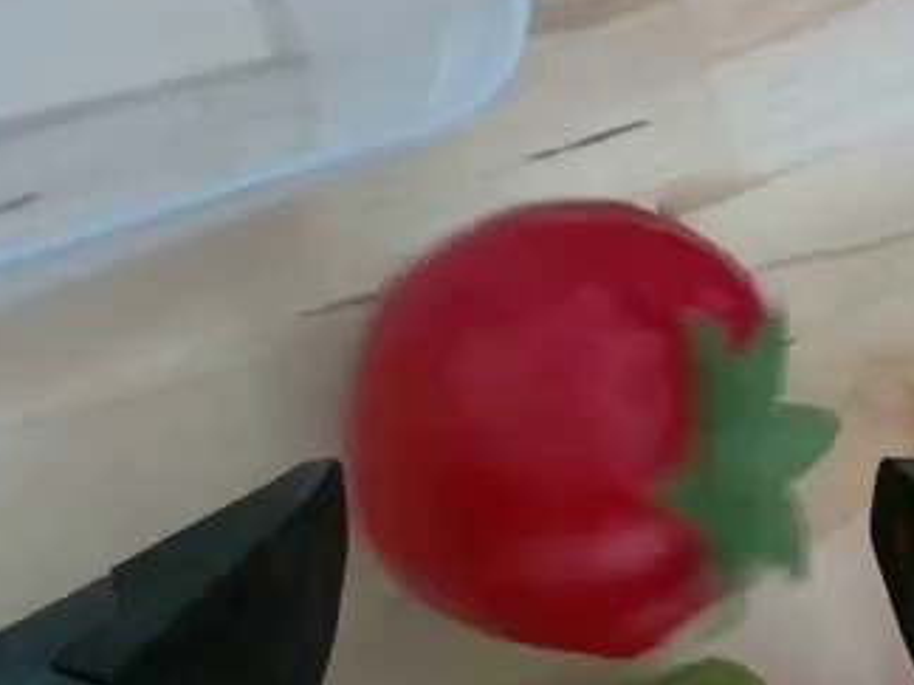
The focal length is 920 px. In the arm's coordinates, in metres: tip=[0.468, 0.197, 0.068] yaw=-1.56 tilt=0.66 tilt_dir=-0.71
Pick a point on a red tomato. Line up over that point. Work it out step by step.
Red tomato: pixel (562, 421)
Going straight down, the gripper lands at: (591, 506)
Gap right in the image ≈ -0.004 m
Gap up in the image ≈ 0.011 m
Image right, in the arm's axes = (cos(yaw), sin(yaw)) = (cos(-1.56), sin(-1.56)) = (0.011, -1.000)
Image up, in the arm's axes = (-sin(yaw), cos(yaw)) = (1.000, 0.011)
Move = gap right × image right + gap up × image up = -0.004 × (0.011, -1.000) + 0.011 × (1.000, 0.011) = (0.011, 0.004) m
New position = tip + move = (0.468, 0.197) + (0.011, 0.004) = (0.479, 0.201) m
Length of the move = √(0.011² + 0.004²) = 0.012 m
Lined up already (within 0.02 m)? 0.012 < 0.02, so yes
